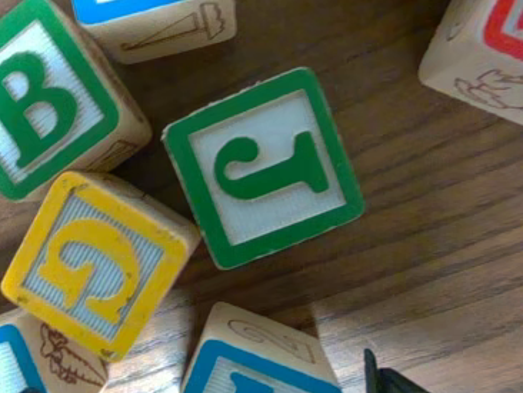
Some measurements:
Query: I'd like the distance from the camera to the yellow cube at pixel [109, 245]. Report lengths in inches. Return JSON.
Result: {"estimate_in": 3.6}
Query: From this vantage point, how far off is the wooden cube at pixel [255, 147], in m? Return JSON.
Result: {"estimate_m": 0.087}
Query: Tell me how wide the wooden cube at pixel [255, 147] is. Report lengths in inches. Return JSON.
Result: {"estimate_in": 1.2}
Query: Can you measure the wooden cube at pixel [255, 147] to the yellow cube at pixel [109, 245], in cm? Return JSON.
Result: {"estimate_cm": 3.4}
